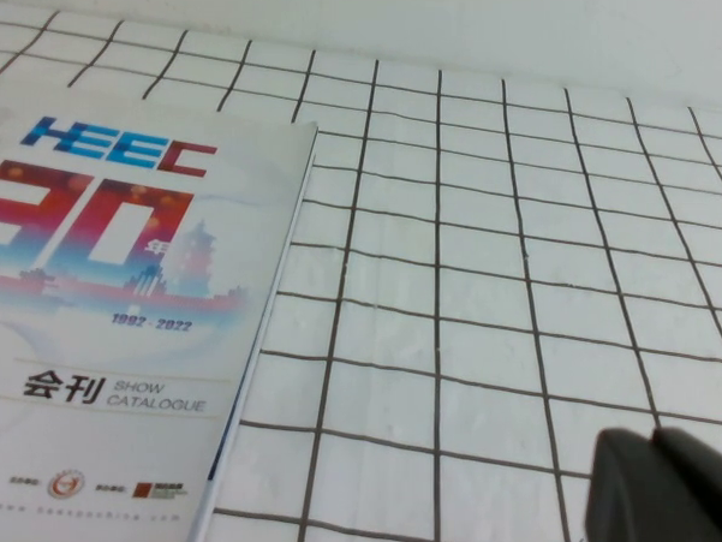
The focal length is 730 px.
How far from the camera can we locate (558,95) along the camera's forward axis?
1.791 ft

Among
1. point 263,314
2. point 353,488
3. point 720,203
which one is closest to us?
point 353,488

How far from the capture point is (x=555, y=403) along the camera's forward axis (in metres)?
0.315

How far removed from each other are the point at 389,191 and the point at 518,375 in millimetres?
143

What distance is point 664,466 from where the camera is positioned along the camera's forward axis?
0.099 m

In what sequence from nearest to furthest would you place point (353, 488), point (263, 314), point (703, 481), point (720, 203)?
point (703, 481) < point (353, 488) < point (263, 314) < point (720, 203)

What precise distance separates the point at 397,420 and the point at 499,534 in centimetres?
5.9

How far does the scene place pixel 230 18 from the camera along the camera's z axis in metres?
0.537

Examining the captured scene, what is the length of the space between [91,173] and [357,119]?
0.572ft

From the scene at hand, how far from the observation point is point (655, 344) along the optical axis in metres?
0.353

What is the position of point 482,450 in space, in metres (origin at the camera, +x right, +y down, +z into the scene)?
(0.048, 0.071, 0.290)

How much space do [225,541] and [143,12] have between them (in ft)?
1.381

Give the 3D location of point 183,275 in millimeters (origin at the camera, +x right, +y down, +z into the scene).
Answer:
(-82, 2, 335)

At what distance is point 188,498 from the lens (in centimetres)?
25.2

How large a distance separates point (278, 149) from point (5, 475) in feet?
0.802

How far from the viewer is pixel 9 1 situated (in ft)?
1.766

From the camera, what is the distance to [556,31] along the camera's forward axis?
529mm

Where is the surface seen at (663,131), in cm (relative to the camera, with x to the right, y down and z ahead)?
(21.6, -9.9, 52.8)

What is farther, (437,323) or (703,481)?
(437,323)

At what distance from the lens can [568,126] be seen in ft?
1.683

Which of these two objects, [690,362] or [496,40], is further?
[496,40]

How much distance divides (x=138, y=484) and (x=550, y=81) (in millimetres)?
433

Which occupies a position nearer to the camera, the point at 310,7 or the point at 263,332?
the point at 263,332
